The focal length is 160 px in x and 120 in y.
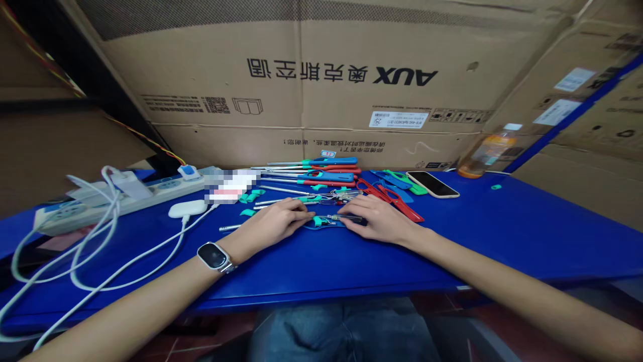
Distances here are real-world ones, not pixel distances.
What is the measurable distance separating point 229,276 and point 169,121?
0.452m

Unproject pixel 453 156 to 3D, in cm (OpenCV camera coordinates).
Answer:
(41.4, -10.7, 52.7)

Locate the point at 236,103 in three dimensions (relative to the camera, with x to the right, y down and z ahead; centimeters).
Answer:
(-19.9, -22.5, 35.6)

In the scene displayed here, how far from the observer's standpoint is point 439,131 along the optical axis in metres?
0.442

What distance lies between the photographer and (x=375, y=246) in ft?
0.892

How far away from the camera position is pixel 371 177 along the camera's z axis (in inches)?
19.37

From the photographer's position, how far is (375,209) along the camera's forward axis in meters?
0.252

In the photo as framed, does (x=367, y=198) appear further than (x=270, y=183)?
No

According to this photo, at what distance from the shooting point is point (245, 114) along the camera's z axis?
1.226 feet

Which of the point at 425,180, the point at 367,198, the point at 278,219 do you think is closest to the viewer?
the point at 278,219

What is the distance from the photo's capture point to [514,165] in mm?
578

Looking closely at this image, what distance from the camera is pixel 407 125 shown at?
1.385ft

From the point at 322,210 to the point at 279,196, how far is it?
0.384 feet

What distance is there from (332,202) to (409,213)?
0.566 feet

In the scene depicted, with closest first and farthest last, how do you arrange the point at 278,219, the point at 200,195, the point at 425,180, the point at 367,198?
the point at 278,219
the point at 367,198
the point at 200,195
the point at 425,180

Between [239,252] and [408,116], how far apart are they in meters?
0.501

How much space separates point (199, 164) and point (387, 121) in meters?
0.547

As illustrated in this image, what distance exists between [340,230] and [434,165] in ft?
1.528

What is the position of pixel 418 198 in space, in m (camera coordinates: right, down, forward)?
(0.233, 0.059, 0.409)

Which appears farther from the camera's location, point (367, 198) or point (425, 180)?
point (425, 180)

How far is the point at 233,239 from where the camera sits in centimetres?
22.4

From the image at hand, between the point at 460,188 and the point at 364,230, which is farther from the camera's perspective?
the point at 460,188

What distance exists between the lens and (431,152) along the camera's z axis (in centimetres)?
50.3
